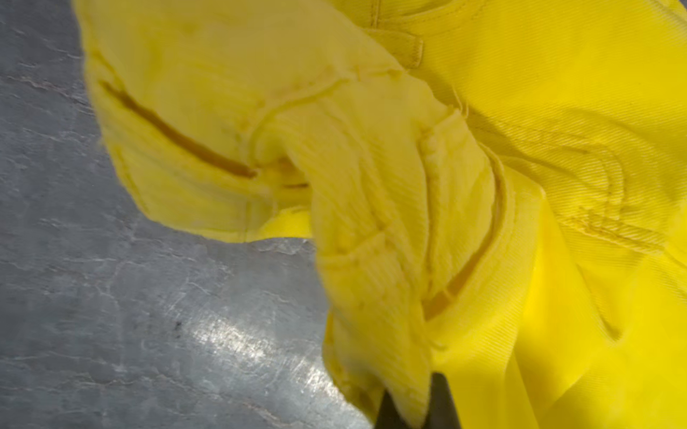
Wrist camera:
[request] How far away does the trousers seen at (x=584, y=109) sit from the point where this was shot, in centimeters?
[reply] 16 centimeters
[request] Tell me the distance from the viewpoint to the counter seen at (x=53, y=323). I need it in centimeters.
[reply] 20 centimeters
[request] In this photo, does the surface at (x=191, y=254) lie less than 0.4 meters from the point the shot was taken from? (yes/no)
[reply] Yes
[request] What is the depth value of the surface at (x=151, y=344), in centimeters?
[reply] 20 centimeters
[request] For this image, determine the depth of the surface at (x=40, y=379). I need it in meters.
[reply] 0.20 meters
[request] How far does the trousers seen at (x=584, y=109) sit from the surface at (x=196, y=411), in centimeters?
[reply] 25 centimeters
